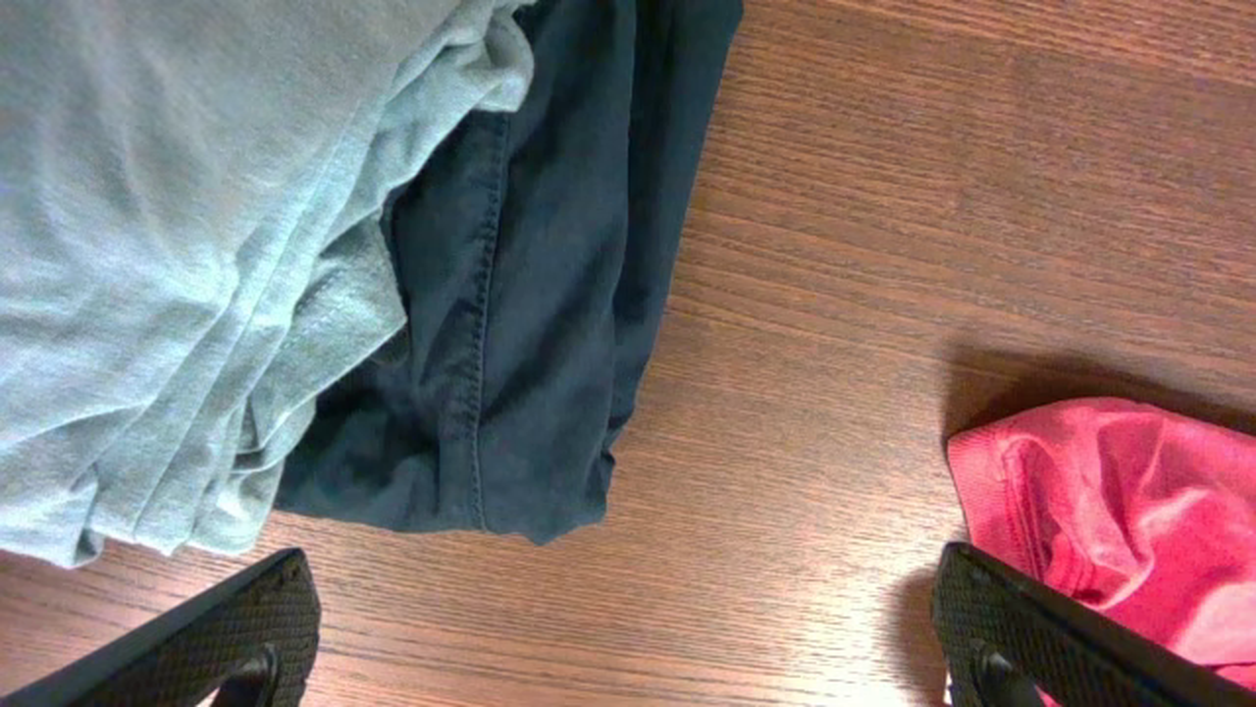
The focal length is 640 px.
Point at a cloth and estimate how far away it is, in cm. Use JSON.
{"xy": [460, 438], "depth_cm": 18.3}
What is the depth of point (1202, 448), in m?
0.216
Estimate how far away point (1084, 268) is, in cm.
21.4
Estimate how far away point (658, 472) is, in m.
0.235
